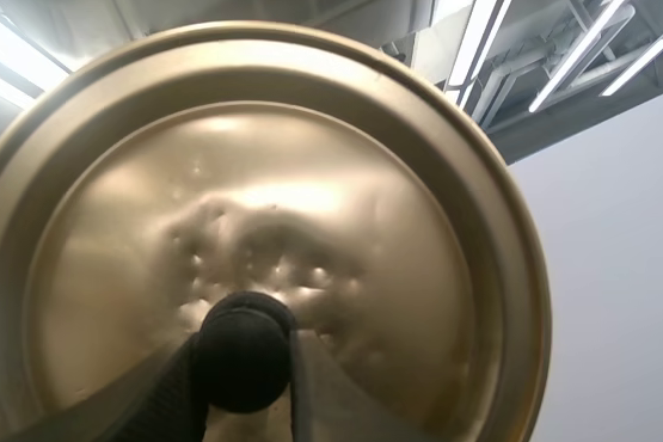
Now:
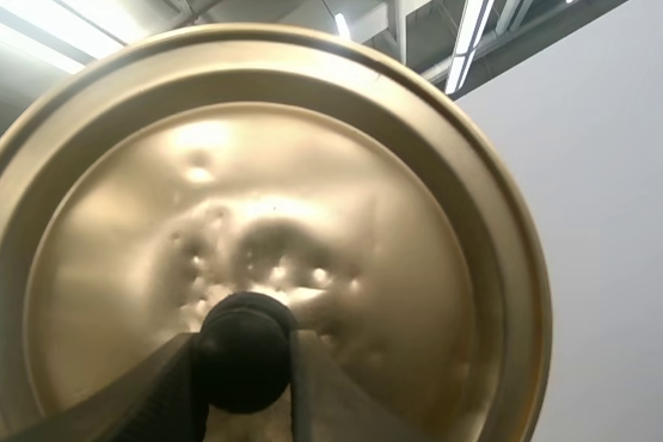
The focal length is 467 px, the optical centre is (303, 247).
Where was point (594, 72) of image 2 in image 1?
[545, 190]
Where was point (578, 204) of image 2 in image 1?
hidden
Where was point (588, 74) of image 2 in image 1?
[540, 192]
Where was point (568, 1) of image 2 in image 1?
[530, 110]
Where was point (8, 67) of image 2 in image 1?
[0, 118]
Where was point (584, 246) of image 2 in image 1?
hidden
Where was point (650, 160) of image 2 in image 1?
[593, 272]
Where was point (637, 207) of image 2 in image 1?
[582, 313]
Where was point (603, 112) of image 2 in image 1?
[553, 226]
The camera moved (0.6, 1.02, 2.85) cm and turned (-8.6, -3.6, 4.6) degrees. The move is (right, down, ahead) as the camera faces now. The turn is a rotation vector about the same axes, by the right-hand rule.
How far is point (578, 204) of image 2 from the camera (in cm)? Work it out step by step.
In image 1: hidden, so can't triangulate
Estimated depth ≈ 43.5 cm
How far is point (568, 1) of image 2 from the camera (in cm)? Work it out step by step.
In image 1: (530, 110)
Lens distortion: small
With the camera's turn undone = (530, 110) rotated by (8.6, 3.6, -4.6) degrees = (567, 2)
Disparity in x = 567 − 568 = -1 px, too small to triangulate
Estimated depth ≈ 458.8 cm
